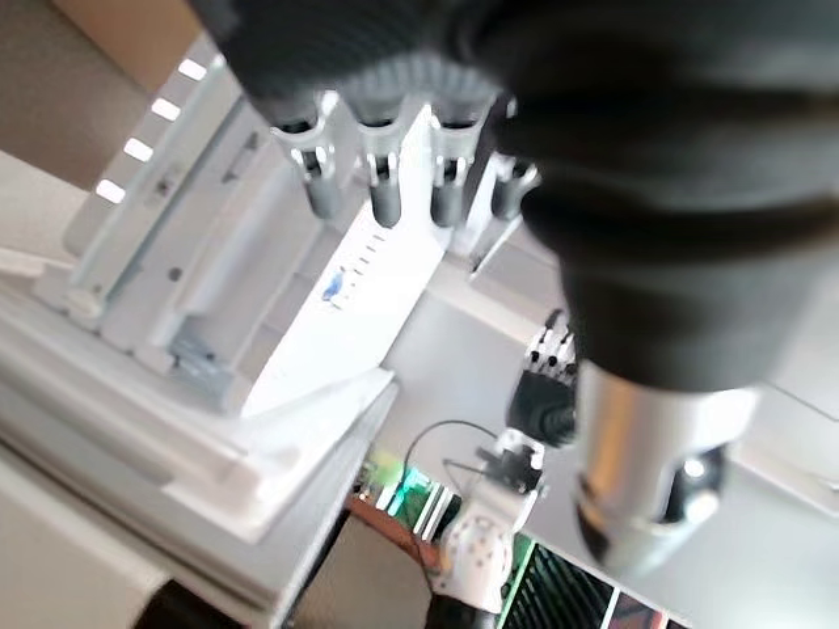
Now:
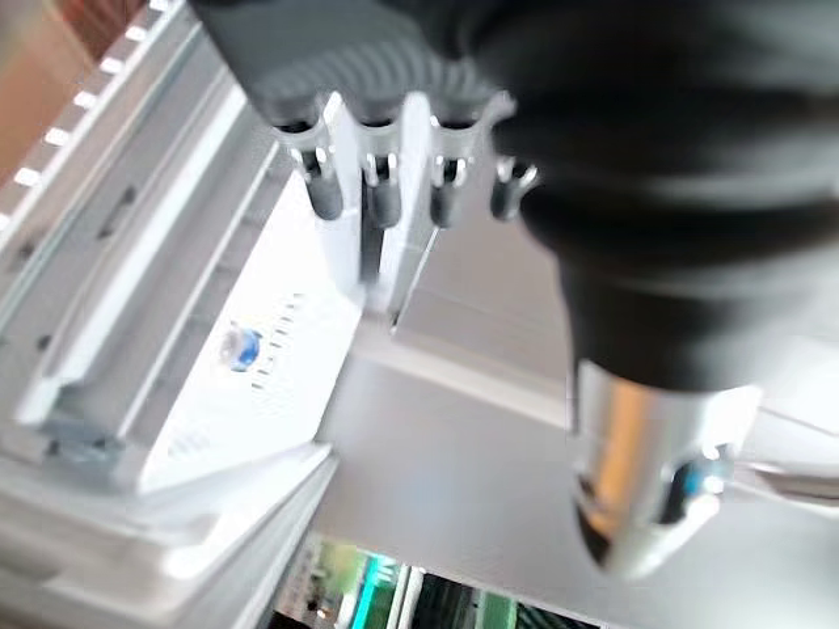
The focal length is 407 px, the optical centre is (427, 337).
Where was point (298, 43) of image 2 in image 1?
moved
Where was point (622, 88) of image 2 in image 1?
on the gripper
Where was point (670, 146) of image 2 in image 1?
on the gripper
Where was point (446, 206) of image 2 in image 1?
on the gripper
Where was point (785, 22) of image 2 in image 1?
on the gripper
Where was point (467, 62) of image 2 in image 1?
on the gripper
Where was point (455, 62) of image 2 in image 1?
on the gripper
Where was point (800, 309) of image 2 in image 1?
on the gripper
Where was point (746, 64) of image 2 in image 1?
on the gripper
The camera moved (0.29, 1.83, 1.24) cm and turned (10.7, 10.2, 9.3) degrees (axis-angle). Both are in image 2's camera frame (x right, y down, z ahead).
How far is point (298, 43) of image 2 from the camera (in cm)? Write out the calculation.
Same point in image 1: it moved, so can't triangulate
Depth ≈ 6.7 cm
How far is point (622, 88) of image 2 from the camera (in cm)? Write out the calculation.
Same point in image 1: it moves with the camera, so can't triangulate
Depth ≈ 4.7 cm
